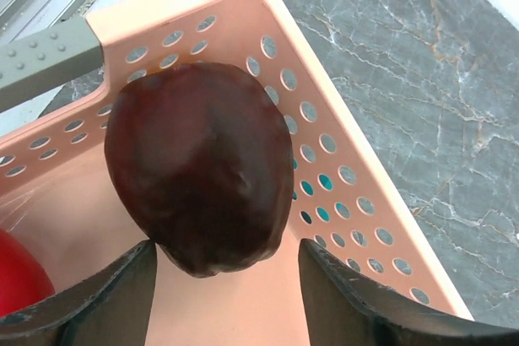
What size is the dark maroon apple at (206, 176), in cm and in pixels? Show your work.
Real size ≈ 8.1 cm
Endpoints: (171, 68), (238, 270)
Size in the image = √((238 − 171)² + (270 − 68)²) = 213 px
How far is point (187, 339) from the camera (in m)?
0.186
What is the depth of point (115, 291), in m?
0.093
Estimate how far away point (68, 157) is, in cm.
17.2
